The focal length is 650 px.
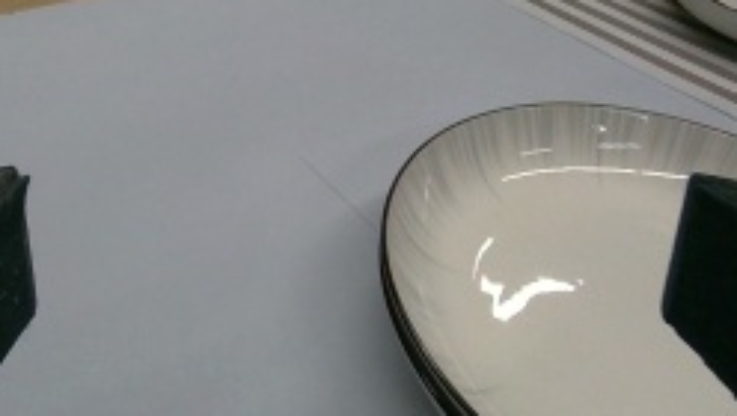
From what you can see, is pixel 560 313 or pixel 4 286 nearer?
pixel 4 286

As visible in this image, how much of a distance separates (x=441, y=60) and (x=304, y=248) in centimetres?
17.5

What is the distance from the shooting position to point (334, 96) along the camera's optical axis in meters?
0.334

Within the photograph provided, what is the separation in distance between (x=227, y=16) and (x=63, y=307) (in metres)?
0.240

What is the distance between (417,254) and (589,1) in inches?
12.58

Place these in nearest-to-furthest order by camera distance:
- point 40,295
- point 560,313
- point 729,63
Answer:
point 40,295
point 560,313
point 729,63

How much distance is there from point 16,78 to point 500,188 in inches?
9.70

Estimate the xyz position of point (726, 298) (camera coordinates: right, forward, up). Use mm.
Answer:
(43, 86, -11)

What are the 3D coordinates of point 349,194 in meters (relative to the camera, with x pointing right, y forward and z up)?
(-0.009, 0.278, 0.006)

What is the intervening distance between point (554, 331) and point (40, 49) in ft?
0.976

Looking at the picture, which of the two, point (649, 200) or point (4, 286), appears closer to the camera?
point (4, 286)

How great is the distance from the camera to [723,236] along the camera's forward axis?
0.277ft

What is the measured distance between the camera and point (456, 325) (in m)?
0.218

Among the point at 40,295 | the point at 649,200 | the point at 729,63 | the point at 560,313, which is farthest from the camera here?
the point at 729,63

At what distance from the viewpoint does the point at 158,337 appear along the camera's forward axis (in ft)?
0.686

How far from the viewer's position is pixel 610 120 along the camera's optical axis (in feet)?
0.902

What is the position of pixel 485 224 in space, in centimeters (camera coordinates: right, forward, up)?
(4.3, 25.2, -0.6)

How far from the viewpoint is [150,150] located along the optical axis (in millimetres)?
282

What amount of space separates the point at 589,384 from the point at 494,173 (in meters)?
0.086

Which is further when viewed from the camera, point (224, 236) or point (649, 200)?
point (649, 200)

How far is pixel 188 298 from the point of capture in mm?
223

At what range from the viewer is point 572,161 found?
27.5 centimetres

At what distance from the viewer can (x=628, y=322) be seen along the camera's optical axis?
9.30 inches
